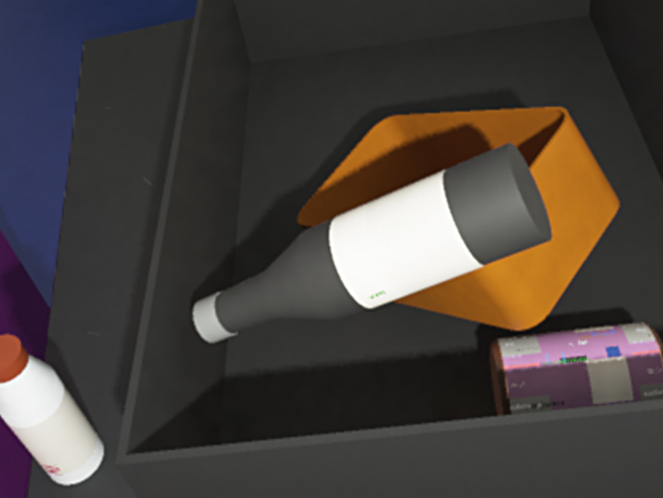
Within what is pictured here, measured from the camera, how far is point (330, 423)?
63.7cm

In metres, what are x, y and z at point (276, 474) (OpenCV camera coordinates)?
(-0.029, 0.121, 0.461)

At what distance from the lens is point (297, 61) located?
959mm

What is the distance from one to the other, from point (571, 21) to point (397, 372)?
19.45 inches

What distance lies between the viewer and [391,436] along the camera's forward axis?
434mm

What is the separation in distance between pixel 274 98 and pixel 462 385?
419 millimetres

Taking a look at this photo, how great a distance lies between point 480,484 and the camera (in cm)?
47.4

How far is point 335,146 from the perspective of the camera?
2.784 feet

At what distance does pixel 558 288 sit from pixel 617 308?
131mm

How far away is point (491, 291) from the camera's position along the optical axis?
1.778 feet

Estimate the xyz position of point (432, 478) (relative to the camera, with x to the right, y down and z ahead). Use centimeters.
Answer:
(5.6, 12.5, 46.8)

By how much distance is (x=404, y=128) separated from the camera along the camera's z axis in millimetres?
717

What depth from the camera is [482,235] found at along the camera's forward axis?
460 millimetres

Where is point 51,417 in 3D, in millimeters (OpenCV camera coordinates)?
(-192, 115, 587)

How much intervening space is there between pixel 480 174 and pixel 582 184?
136mm

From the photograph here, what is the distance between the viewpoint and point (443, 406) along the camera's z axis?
632mm
